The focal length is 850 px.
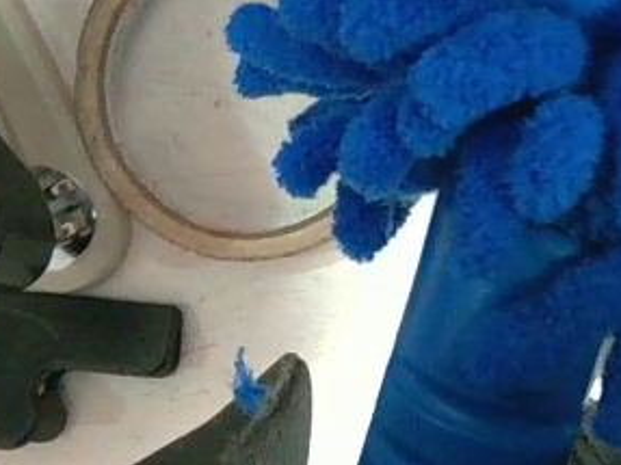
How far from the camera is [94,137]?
9.37 inches

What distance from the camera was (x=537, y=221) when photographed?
8.4cm

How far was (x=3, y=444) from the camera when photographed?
0.788 feet

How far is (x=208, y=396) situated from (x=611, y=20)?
18.7 centimetres

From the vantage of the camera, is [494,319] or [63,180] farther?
[63,180]

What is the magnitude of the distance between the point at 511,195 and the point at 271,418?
5.2 cm

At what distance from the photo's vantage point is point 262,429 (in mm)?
113

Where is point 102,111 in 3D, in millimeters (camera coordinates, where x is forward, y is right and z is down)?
(238, -55, -32)

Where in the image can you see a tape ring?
(163, 81)

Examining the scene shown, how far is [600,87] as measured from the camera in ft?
0.278

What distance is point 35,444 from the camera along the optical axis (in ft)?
0.847

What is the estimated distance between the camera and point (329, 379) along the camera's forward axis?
24.1cm

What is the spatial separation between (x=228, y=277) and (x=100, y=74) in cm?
6.4

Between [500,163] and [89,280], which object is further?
[89,280]

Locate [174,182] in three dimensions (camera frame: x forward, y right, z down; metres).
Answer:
(0.244, -0.037, -0.014)

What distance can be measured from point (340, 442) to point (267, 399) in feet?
0.409

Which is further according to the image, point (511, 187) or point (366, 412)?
point (366, 412)

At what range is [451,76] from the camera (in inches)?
3.28
